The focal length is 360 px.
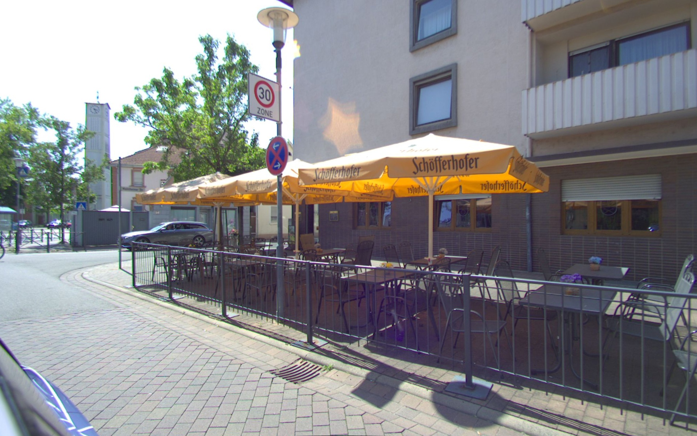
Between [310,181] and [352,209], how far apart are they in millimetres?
9349

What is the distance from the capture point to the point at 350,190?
6.55 metres

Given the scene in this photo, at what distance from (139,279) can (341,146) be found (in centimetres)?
878

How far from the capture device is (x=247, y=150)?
1395 centimetres

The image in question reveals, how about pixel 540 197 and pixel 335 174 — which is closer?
pixel 335 174

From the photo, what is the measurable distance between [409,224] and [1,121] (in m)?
49.9

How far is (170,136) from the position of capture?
1129cm

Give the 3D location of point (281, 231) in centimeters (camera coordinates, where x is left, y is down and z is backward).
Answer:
(502, 120, -2960)

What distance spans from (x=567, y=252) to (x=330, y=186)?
6.63 m

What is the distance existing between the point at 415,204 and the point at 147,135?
935 cm

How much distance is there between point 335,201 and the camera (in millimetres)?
9109

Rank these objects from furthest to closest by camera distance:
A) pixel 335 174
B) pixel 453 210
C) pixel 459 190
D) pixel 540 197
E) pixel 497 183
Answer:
pixel 453 210, pixel 540 197, pixel 459 190, pixel 497 183, pixel 335 174

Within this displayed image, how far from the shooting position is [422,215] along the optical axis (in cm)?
1209

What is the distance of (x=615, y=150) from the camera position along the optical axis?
25.3 ft

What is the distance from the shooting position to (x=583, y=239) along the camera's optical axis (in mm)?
8776

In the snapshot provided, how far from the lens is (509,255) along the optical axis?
10069 millimetres

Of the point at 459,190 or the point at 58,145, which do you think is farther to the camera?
the point at 58,145

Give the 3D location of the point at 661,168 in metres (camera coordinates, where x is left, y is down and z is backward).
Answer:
(-6.84, -1.01, -7.76)

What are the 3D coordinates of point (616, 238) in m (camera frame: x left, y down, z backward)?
(-6.28, 0.47, -8.30)

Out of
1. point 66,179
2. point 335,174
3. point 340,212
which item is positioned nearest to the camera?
point 335,174

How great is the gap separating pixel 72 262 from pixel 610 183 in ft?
58.3

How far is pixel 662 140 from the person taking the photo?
25.5 ft

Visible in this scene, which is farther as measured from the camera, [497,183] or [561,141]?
[561,141]
